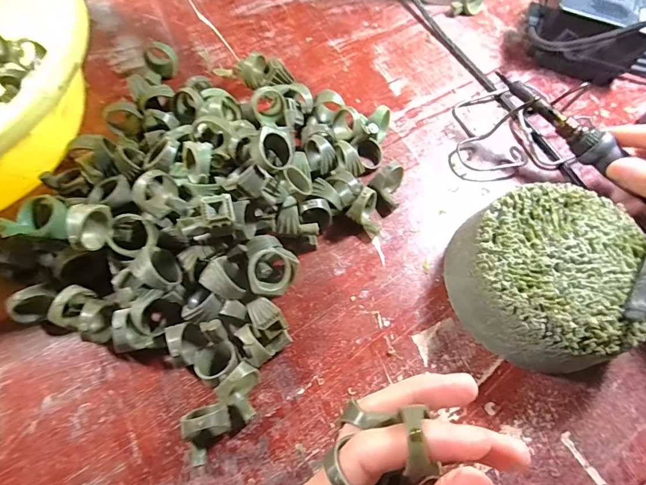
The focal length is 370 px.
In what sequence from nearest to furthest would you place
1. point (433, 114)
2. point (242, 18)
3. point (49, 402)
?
point (49, 402) < point (433, 114) < point (242, 18)

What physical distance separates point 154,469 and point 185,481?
0.057 ft

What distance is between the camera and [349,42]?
1.057 ft

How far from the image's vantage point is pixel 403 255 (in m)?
0.24

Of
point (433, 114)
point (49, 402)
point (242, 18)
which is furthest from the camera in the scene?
point (242, 18)

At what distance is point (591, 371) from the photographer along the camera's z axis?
8.72 inches

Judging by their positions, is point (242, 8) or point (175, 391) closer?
point (175, 391)

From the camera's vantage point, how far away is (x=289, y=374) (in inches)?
8.29

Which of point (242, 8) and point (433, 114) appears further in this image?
point (242, 8)

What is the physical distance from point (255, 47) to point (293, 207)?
17.4cm

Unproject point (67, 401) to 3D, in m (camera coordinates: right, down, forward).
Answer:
(-0.139, 0.087, 0.198)

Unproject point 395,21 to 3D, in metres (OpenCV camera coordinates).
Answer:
(0.067, -0.203, 0.336)

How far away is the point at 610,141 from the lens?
9.46 inches

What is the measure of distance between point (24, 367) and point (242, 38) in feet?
0.95

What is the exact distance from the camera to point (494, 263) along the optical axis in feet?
0.67

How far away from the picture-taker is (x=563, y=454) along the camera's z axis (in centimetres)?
20.3

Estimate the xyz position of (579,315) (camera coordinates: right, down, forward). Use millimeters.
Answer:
(131, 37, 188)

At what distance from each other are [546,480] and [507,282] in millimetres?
108

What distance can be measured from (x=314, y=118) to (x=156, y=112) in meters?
0.11

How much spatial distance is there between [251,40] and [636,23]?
0.985 feet

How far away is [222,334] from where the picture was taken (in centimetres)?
19.9

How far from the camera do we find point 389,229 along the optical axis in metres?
0.25

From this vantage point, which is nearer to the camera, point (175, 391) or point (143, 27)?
point (175, 391)
